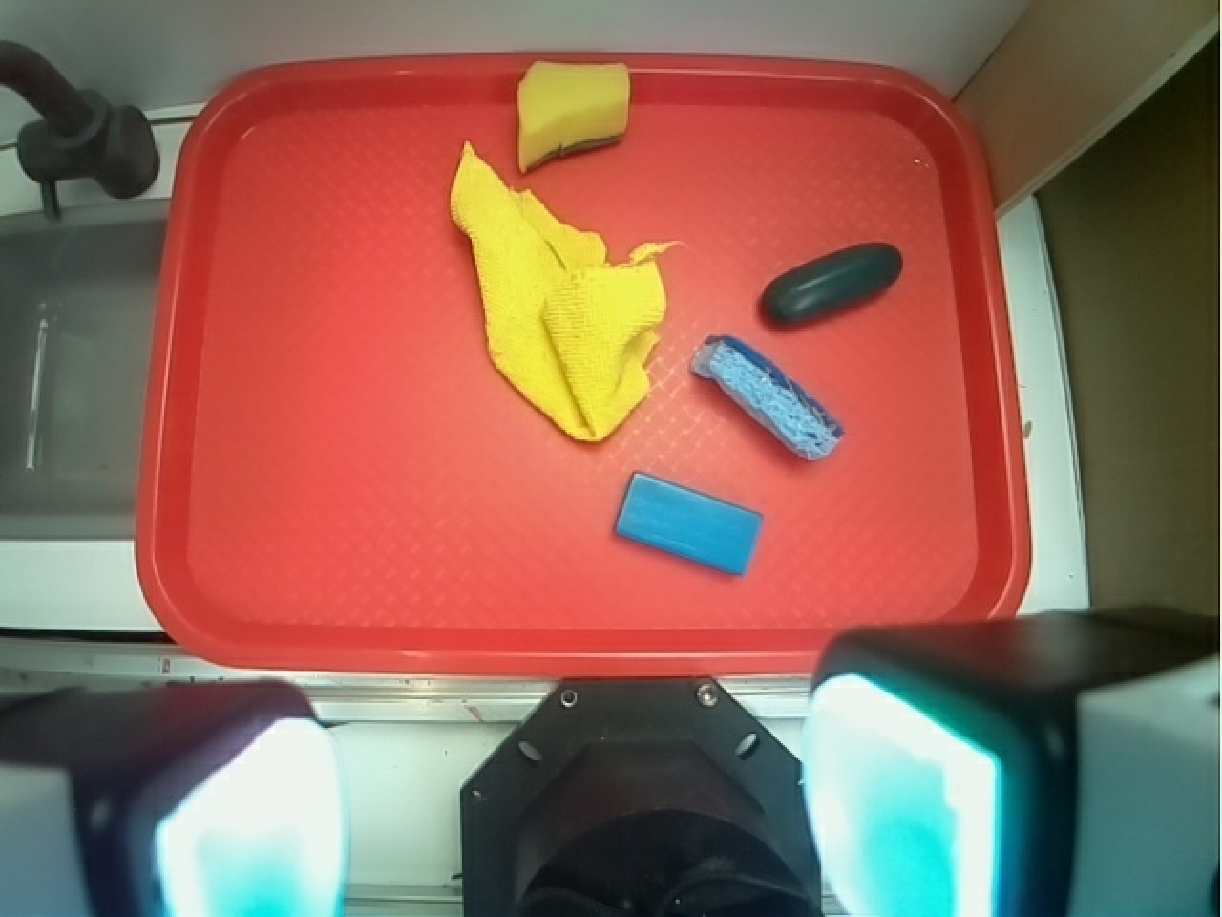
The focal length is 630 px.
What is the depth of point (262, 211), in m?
0.311
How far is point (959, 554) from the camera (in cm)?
29.5
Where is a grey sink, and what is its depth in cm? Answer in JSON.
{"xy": [77, 383], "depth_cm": 30.2}
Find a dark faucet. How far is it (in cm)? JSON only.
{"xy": [77, 136], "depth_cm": 27.3}
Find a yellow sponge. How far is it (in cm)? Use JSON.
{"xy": [569, 111], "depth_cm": 29.8}
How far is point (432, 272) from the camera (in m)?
0.307
